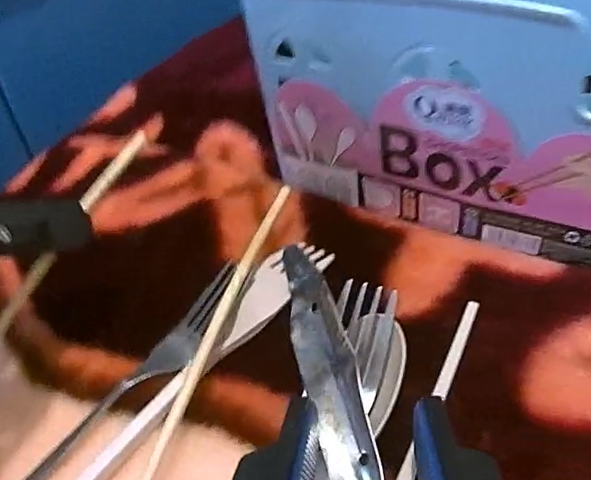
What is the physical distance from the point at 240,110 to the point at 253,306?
18.6 centimetres

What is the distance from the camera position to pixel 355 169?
0.725 feet

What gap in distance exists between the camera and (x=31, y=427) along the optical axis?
174 millimetres

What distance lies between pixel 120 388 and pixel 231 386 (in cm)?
4.7

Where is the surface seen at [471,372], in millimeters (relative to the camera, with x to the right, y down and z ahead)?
(60, 46, 156)

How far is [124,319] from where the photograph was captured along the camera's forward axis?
0.674 ft

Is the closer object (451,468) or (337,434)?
(451,468)

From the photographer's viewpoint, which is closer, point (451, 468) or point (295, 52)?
point (451, 468)

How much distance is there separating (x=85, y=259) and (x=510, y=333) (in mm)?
206

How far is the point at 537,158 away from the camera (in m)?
0.165

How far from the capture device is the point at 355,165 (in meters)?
0.219

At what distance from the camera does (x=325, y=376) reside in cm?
15.0

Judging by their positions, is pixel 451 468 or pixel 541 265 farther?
pixel 541 265

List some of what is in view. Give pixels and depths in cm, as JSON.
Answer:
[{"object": "white chopstick", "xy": [441, 380], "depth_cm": 15.3}, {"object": "steel knife", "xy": [334, 372], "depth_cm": 15.0}, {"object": "light blue utensil box", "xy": [473, 118], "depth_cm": 16.8}]

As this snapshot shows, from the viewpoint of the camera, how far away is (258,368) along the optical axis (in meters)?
0.175

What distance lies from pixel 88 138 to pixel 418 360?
0.299 m

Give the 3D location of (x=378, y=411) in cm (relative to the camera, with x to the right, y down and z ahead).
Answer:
(2.6, 5.5, 14.8)

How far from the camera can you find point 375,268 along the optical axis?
0.656 feet
